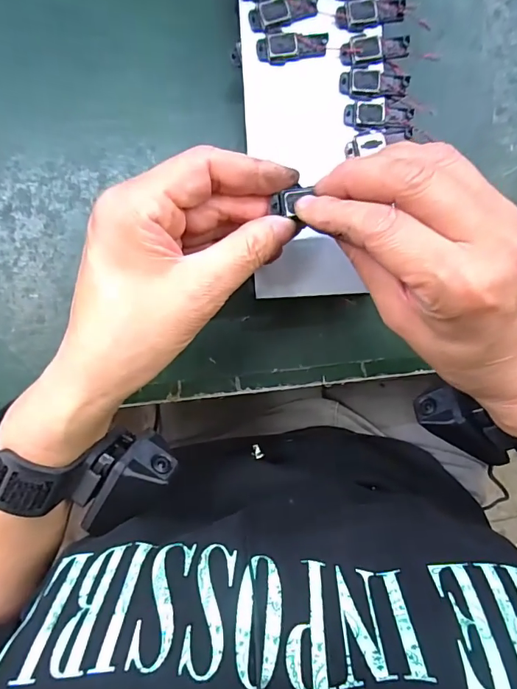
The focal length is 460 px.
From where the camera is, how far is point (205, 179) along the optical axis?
0.201 meters

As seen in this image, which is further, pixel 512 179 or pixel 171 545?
pixel 512 179

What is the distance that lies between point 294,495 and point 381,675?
130mm

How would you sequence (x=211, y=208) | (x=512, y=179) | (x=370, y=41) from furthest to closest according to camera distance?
(x=512, y=179) > (x=370, y=41) > (x=211, y=208)

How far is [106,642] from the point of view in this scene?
186 mm

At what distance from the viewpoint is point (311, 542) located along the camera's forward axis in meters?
0.243

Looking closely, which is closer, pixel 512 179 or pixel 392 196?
pixel 392 196

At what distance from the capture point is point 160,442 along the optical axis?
0.842ft

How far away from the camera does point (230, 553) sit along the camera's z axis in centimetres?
22.6

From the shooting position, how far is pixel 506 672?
0.177 m

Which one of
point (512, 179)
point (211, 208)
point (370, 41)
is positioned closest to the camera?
point (211, 208)

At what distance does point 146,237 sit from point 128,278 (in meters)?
0.019

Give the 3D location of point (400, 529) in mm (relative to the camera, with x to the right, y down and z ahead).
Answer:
(79, 104, 260)

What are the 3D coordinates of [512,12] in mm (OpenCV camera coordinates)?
(172, -225, 314)

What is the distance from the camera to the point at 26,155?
0.291 m

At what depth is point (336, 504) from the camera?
0.291 meters

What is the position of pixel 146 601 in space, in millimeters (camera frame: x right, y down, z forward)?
(-48, 110, 199)

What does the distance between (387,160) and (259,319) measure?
144 mm

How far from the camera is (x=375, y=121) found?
0.264 meters

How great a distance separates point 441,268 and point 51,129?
0.254 m

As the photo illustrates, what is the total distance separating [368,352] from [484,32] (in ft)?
0.767

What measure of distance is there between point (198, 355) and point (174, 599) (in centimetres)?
14.7

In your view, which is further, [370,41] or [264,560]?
[370,41]
